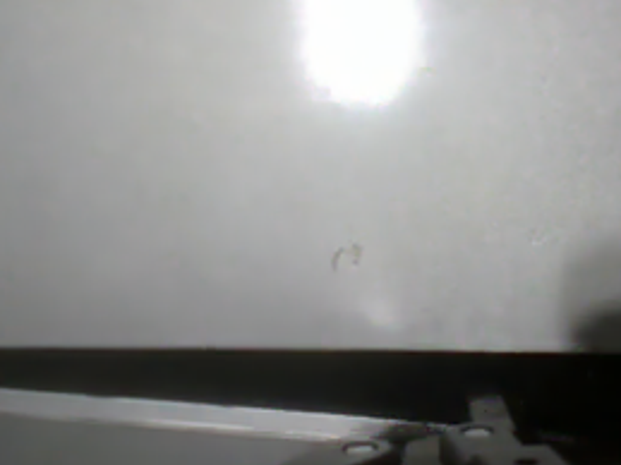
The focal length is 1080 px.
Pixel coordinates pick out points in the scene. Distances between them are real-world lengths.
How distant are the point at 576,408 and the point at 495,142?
0.057 m

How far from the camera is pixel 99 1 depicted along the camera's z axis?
8.91 inches

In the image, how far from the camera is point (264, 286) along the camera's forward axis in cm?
22.3

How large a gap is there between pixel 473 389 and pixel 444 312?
0.059 ft

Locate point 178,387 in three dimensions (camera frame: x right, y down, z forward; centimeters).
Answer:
(-2.7, 3.2, 23.1)

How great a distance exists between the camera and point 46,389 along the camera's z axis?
23.4 centimetres

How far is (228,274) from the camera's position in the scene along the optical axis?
224 millimetres

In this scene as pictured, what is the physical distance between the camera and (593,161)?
0.211 meters

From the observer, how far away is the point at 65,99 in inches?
8.99

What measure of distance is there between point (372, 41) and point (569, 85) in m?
0.040

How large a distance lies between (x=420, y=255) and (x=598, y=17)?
0.059 metres

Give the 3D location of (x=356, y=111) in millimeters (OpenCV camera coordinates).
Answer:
(9, -25, 219)

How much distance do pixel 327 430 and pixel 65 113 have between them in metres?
0.085

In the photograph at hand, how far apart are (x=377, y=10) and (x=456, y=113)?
2.6cm

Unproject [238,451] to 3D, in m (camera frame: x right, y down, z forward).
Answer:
(-0.014, 0.044, 0.225)

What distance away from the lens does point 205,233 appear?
22.5 cm

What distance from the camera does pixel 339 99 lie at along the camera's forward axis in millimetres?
219

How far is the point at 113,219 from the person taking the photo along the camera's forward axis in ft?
0.747
